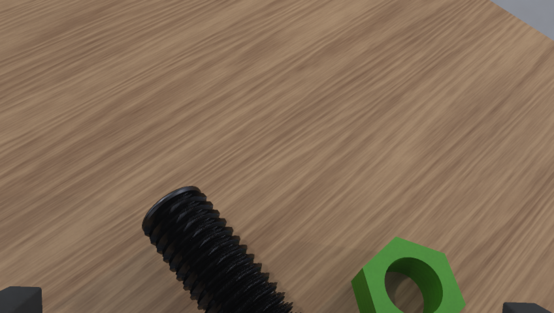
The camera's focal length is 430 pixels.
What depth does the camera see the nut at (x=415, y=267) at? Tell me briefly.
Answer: 5.1 in.
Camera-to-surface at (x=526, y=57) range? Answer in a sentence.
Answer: Its depth is about 7.8 in.
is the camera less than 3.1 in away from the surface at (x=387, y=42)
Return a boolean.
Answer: False
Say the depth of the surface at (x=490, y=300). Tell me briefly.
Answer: 5.3 in.
